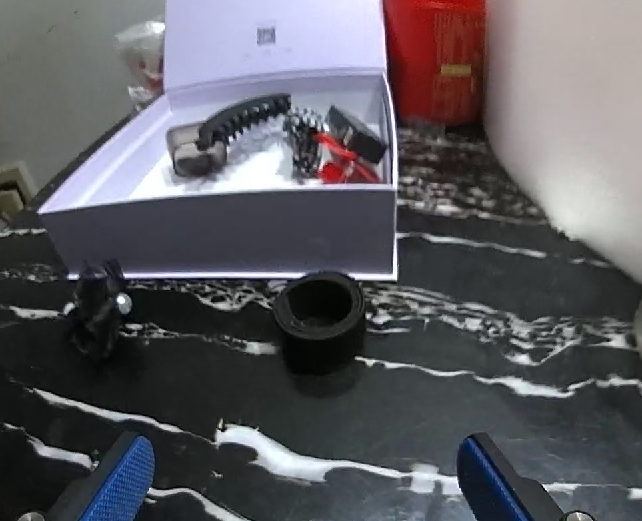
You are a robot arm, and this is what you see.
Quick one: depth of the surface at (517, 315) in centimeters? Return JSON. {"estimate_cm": 20.1}
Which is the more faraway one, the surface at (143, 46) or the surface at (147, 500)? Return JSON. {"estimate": "surface at (143, 46)"}
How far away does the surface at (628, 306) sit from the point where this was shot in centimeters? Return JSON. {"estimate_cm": 19.7}
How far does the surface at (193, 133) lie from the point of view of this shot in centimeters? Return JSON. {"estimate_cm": 31.9}
